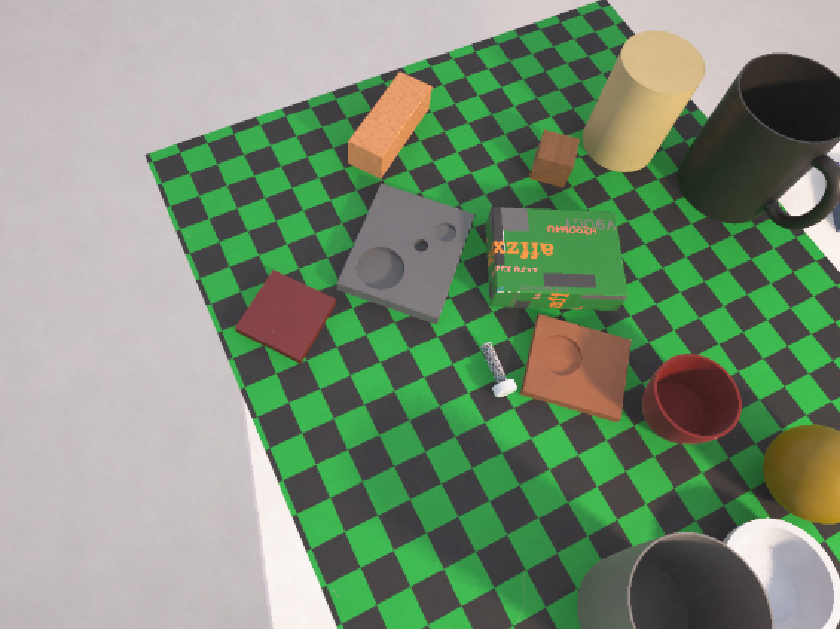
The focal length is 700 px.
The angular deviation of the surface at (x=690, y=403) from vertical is 89 degrees.
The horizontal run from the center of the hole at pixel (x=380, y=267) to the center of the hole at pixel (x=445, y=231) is 2.2 inches.
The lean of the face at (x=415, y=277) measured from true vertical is 90 degrees.
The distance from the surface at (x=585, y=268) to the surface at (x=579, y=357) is 2.4 inches.
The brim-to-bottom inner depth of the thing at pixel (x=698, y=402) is 1.3 inches.
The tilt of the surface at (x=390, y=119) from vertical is 90 degrees.
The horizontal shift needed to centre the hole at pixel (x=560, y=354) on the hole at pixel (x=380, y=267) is 5.3 inches.
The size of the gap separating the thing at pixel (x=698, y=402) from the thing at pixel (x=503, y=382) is 3.1 inches.
